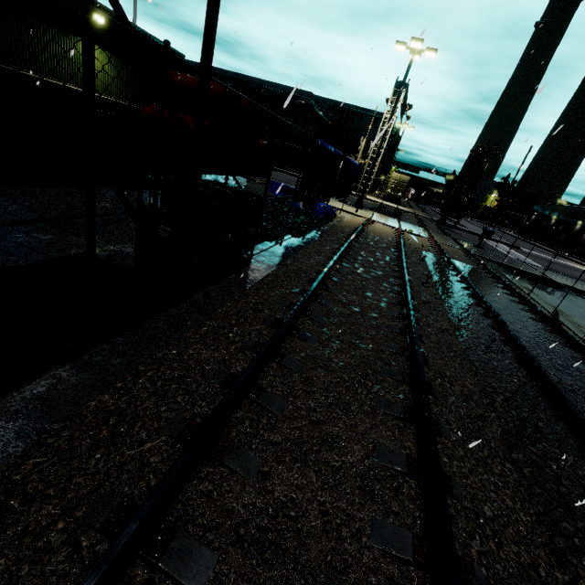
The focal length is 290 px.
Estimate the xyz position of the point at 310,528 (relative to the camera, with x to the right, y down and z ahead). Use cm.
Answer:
(14, 181, 224)

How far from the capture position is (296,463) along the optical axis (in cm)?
268

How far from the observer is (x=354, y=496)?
2557 millimetres

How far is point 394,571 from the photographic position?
214 centimetres

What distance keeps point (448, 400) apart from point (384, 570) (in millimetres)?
2601

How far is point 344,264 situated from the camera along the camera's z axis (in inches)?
337

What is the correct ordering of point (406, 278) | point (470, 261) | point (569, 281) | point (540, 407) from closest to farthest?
point (540, 407) → point (406, 278) → point (470, 261) → point (569, 281)

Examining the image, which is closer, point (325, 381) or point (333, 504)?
point (333, 504)

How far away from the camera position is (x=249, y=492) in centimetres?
235

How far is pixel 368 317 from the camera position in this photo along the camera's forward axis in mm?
5895

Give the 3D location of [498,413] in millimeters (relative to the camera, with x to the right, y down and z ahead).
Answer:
(3094, 1818, 4391)

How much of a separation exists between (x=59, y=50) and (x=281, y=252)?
9251 millimetres

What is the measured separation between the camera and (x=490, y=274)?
13.5 m

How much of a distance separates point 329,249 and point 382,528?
8093 millimetres

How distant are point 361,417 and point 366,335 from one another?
200cm

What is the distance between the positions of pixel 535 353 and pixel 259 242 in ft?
24.1

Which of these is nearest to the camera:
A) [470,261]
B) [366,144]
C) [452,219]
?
[470,261]

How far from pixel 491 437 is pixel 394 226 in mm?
18218

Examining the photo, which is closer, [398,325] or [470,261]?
[398,325]

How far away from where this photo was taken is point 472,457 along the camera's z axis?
3.36 metres

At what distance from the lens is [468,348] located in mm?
6137

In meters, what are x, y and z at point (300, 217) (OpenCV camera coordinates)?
(0.35, -3.38, 13.10)

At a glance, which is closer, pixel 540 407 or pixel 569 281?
pixel 540 407
